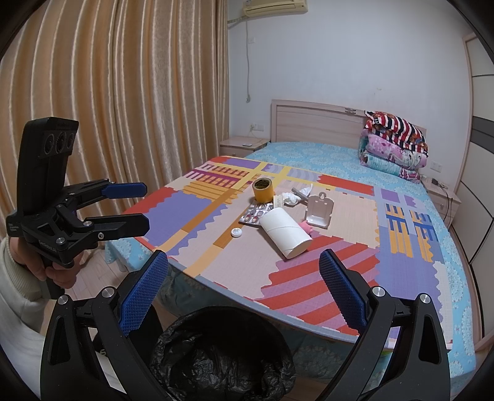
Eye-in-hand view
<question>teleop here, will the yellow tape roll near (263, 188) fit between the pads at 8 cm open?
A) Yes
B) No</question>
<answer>A)</answer>
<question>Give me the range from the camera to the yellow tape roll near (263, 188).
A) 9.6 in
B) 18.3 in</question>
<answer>B)</answer>
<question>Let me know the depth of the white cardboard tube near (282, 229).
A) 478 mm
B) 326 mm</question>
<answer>B)</answer>
